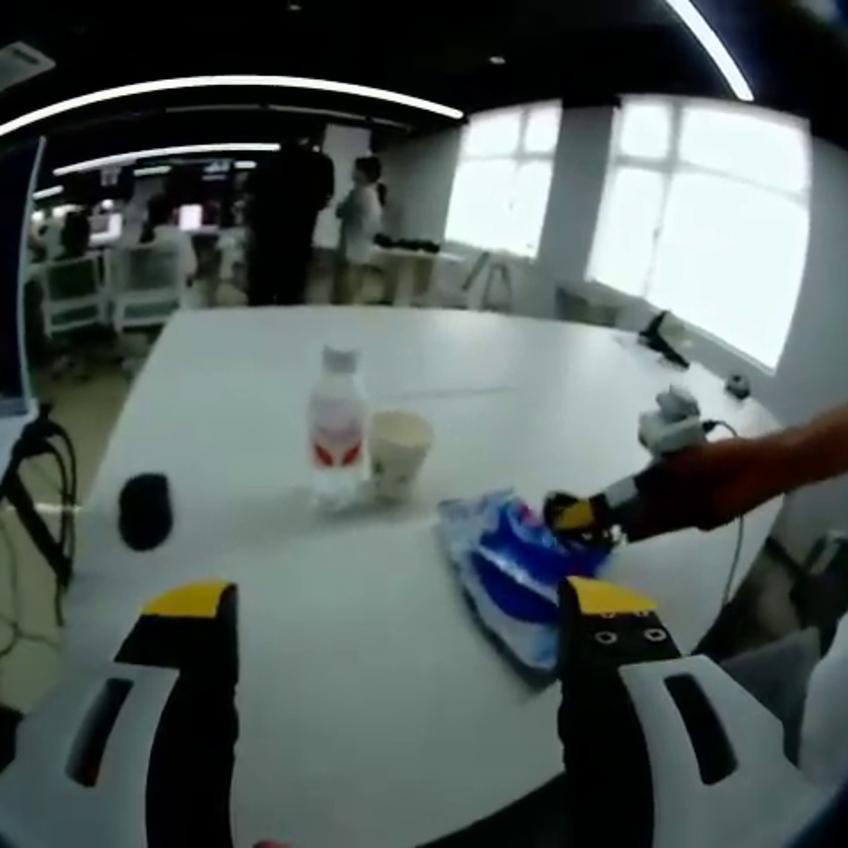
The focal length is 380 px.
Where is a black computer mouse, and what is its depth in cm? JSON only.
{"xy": [145, 495], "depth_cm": 32.2}
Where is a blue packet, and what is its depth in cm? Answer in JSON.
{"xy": [511, 564], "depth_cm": 32.5}
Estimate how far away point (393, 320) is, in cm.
104.7
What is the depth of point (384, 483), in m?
0.405
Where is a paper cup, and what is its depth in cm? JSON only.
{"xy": [400, 433], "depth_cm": 40.2}
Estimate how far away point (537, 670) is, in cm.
25.2
